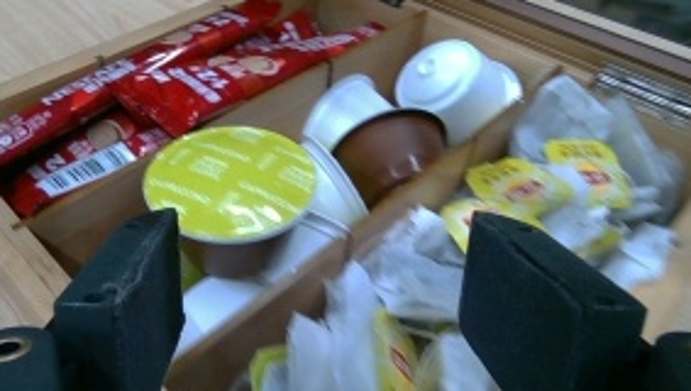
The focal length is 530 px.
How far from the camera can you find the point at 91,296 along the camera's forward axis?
0.064m

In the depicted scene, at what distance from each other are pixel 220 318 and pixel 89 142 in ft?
0.343

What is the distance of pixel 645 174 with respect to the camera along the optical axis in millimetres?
218

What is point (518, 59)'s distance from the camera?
0.817ft

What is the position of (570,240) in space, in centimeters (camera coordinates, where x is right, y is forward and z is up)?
(7.3, 18.3, -1.5)

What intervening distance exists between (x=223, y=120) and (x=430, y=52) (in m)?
0.097

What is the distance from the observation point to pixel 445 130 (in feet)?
0.752

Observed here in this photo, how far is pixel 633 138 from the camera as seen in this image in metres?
0.223

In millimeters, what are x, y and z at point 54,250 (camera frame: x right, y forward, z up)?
(-92, 158, -17)

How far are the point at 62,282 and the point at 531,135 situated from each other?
0.605 feet

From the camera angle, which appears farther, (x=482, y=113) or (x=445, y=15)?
(x=445, y=15)

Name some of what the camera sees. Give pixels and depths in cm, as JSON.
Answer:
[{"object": "yellow-green-topped capsule", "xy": [230, 184], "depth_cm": 15.6}]

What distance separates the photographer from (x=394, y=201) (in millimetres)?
173

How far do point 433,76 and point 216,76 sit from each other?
0.089 metres

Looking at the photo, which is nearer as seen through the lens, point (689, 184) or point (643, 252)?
point (643, 252)

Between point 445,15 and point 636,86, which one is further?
point 445,15

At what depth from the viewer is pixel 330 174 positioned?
20.6 centimetres

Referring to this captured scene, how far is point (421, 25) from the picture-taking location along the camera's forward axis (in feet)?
0.887
